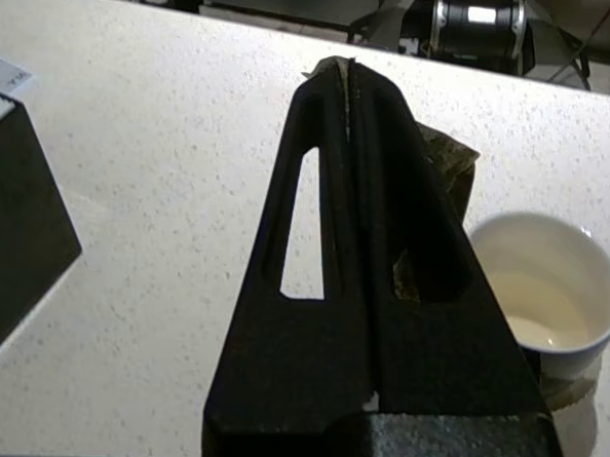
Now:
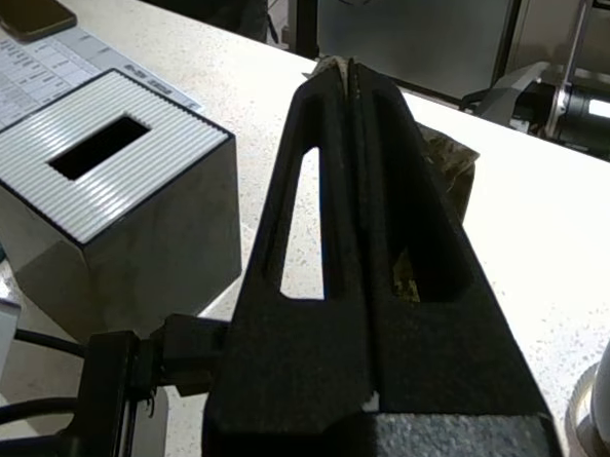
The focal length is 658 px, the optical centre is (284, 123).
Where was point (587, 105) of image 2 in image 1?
[466, 13]
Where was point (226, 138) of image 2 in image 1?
[12, 107]
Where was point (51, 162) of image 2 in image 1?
out of view
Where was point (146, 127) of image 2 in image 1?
out of view
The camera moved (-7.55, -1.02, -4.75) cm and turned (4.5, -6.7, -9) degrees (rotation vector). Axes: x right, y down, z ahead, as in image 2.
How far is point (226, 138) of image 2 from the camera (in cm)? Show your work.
In image 1: (12, 107)
Lens distortion: small
With the camera's turn undone = (12, 107) rotated by (-4.5, 6.7, 9) degrees = (100, 123)
Disparity in x = 100 − 226 = -126 px
Pixels from centre = 100 − 284 = -184 px
Depth = (focal length × move right − pixels from centre × move ahead) / disparity = (658 × (-7.55) − (-184) × (-4.75)) / (-126) = (-4967.9 − 874) / (-126) = -5841.9 / (-126) = 46.4 cm
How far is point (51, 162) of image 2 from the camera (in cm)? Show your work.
In image 1: out of view, so can't triangulate
Depth by eye ≈ 45.1 cm
